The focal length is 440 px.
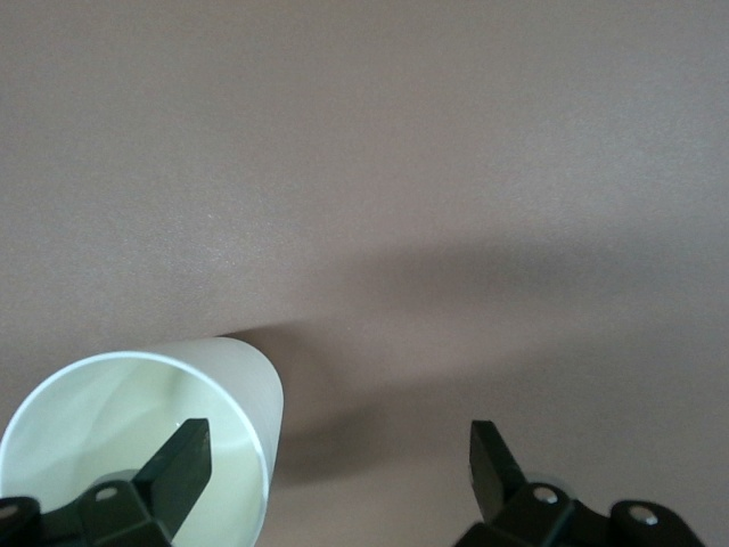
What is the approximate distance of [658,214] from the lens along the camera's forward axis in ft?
0.68

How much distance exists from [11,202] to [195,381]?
0.389 feet

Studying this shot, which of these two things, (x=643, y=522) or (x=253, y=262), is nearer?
(x=643, y=522)

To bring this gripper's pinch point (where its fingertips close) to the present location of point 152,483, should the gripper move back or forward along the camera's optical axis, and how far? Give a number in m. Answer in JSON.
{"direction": "back", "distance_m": 0.050}

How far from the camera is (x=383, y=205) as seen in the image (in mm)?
204

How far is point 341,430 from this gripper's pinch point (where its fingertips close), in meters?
0.04

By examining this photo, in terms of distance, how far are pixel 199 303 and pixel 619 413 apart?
0.20m

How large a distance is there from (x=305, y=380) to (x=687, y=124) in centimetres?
21.5

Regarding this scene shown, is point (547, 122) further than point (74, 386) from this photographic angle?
Yes

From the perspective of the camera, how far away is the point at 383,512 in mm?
210

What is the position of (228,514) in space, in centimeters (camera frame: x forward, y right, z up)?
(16.6, -5.3, -8.9)

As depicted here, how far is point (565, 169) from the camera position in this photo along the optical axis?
0.671ft

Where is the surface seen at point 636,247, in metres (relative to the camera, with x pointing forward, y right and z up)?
(0.206, 0.126, 0.014)

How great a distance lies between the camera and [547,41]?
0.20 meters

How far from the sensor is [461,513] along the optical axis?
210 mm

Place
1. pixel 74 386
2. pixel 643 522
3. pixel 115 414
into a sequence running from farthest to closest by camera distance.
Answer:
pixel 115 414
pixel 74 386
pixel 643 522

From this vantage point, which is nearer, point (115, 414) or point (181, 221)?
point (115, 414)

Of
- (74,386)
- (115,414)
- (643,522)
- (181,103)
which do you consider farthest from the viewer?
(181,103)

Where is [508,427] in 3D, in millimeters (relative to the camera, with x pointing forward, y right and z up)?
(209, 67, -71)

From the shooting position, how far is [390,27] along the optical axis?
20.1 centimetres

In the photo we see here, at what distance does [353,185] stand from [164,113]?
9.3 cm

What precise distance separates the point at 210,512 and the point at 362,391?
3.12 inches

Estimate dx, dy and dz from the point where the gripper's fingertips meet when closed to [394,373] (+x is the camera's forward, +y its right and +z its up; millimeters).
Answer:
(43, 23, 18)

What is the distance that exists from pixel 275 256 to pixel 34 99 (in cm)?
13.1

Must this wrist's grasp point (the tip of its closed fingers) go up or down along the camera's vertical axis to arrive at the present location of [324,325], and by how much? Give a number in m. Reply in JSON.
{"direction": "up", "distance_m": 0.040}

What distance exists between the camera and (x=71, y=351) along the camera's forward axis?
20.6cm

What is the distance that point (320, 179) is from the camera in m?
0.20
